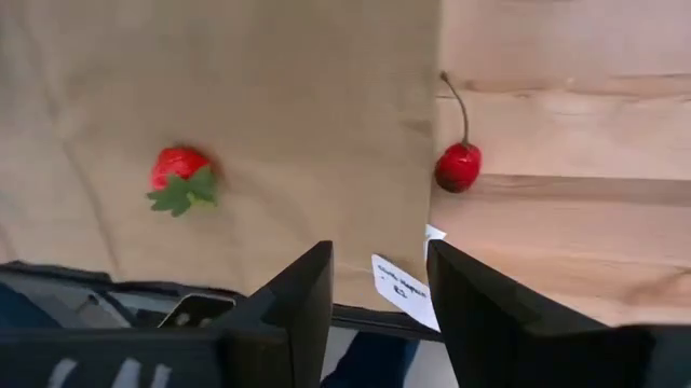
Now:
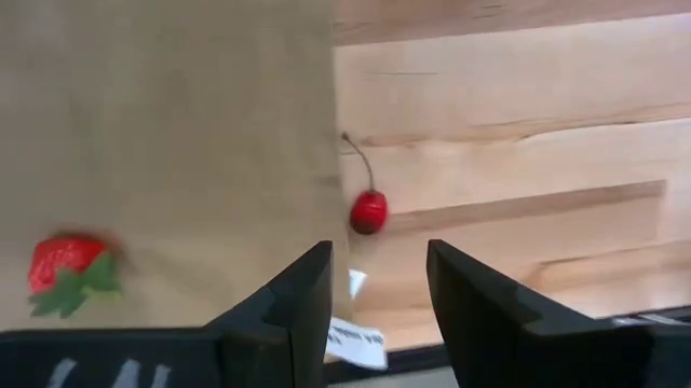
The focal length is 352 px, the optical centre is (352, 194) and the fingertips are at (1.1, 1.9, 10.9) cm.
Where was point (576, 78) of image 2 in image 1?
out of view
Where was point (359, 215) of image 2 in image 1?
[446, 168]
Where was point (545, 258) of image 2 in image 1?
[684, 263]
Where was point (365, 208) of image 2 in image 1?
[454, 162]
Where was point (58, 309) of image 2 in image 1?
[171, 209]
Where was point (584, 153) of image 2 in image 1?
out of view
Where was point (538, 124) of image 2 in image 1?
out of view
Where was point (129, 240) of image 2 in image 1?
[225, 158]
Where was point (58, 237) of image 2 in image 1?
[176, 147]
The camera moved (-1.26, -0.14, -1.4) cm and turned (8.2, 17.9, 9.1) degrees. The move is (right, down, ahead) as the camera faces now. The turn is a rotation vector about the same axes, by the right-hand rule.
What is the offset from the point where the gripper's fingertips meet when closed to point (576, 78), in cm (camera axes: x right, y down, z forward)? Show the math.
In image 1: out of view, so can't triangulate
Depth by eye ≈ 18.5 cm
Right of the camera ≈ 11.9 cm
Down from the camera ≈ -6.2 cm
Offset = (right, down, depth) - fingertips = (11.9, -6.2, 18.5) - (1.1, 1.9, 10.9) = (10.8, -8.1, 7.6) cm
Between the fingers? no
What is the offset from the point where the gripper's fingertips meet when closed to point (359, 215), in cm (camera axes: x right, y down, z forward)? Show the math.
In image 1: (446, 168)
Lens distortion: small
Without the rotation = (446, 168) rotated by (-8.2, -17.9, -9.1) degrees = (333, 213)
Shift in x = 333 - 359 = -26 px
Pixels from centre = 333 - 352 = -19 px
Depth = (focal length · move right - pixels from centre · move ahead) / shift = (352 · (-1.26) - (-19) · (-1.4)) / (-26) = (-443.52 - 26.6) / (-26) = -470.12 / (-26) = 18.1 cm
Right of the camera = (x - centre x) · depth / focal length = (359 - 352) · 18.1 / 352 = 0.4 cm
Down from the camera = (y - centre y) · depth / focal length = (215 - 194) · 18.1 / 352 = 1.1 cm
Offset = (right, down, depth) - fingertips = (0.4, 1.1, 18.1) - (1.1, 1.9, 10.9) = (-0.7, -0.8, 7.2) cm
Between the fingers? no
